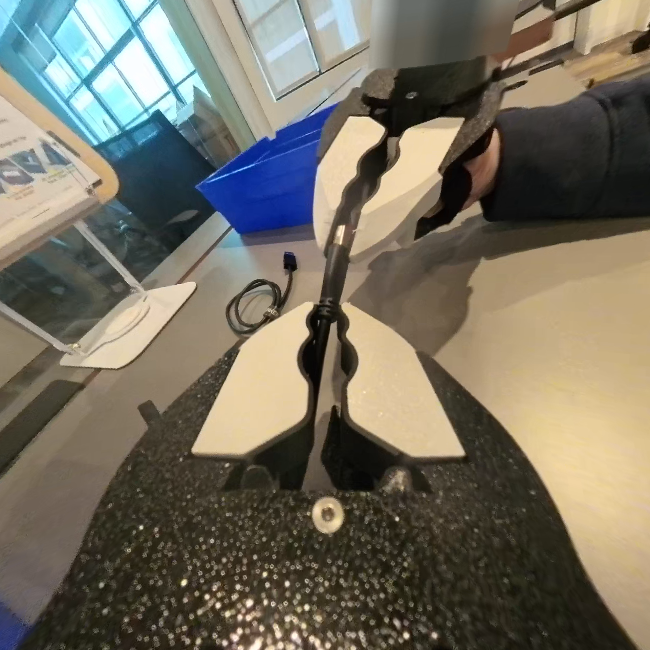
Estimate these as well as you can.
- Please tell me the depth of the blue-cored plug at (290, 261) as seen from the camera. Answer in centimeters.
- Roughly 33.7 centimeters.
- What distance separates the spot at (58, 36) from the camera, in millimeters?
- Roughly 3817 millimeters.
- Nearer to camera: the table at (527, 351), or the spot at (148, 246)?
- The table at (527, 351).
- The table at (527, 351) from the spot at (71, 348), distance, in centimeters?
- Roughly 53.7 centimeters.
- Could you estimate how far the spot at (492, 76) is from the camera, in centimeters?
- Roughly 14.5 centimeters.
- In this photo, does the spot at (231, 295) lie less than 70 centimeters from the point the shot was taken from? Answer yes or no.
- Yes.
